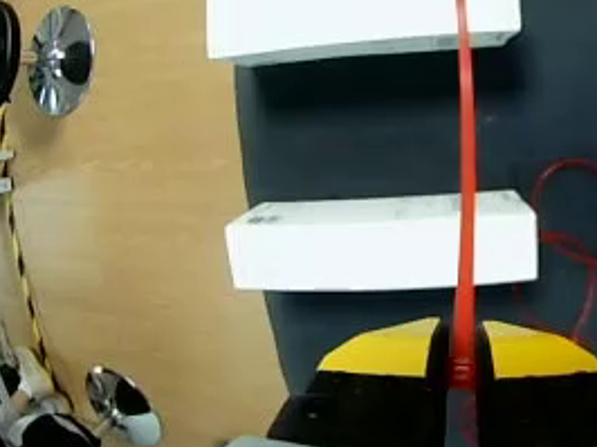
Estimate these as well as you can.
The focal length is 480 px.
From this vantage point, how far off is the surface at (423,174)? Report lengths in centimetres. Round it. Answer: The surface at (423,174) is at a depth of 49 cm.
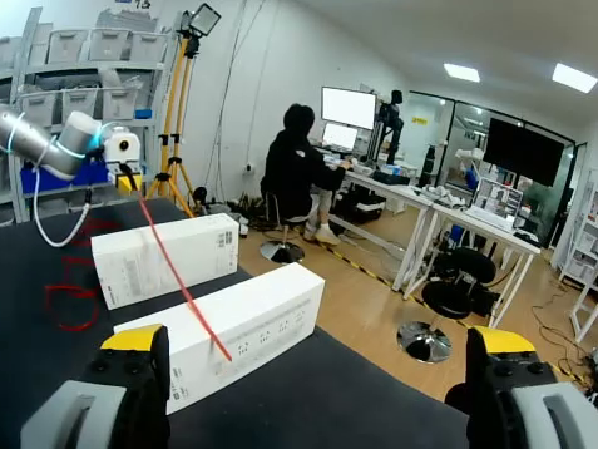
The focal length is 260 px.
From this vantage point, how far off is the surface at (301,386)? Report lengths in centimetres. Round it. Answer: The surface at (301,386) is at a depth of 31 cm.
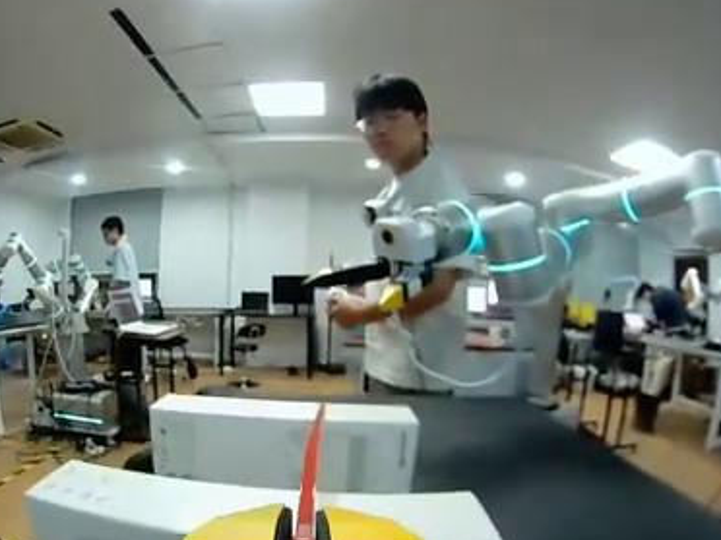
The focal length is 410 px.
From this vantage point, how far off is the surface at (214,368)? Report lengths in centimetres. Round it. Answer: The surface at (214,368) is at a depth of 475 cm.
